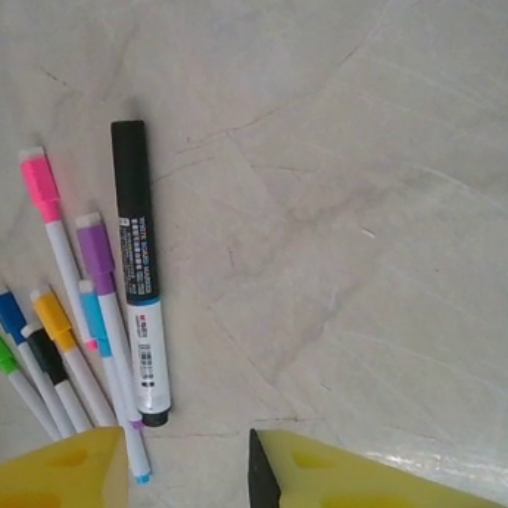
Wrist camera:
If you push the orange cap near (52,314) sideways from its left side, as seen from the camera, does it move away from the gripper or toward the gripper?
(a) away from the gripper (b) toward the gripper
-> (b)
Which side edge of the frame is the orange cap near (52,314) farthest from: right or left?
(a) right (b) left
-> (a)
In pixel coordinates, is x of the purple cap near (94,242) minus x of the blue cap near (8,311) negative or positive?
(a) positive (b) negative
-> (a)
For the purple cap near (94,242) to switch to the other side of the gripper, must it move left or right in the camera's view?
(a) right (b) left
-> (a)
